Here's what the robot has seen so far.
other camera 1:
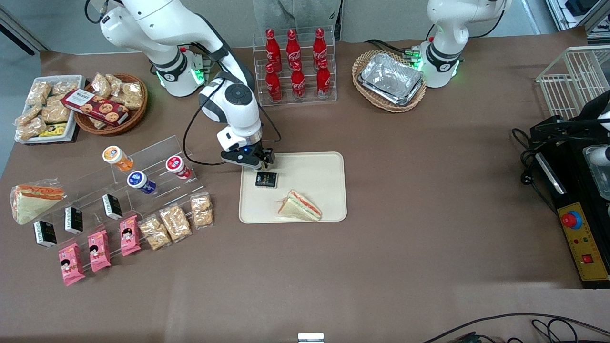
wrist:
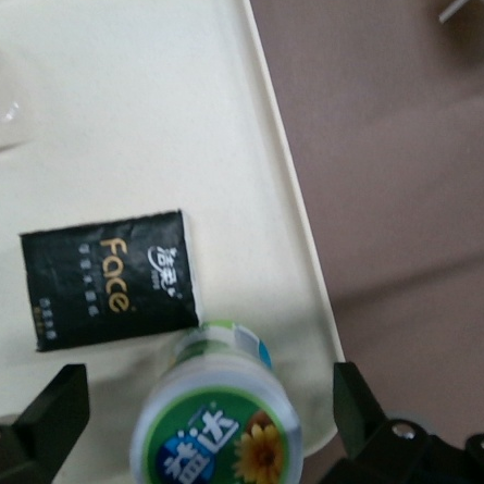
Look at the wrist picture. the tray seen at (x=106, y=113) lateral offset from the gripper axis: 59 mm left
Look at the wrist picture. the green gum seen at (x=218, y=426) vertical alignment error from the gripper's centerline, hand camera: 7 mm down
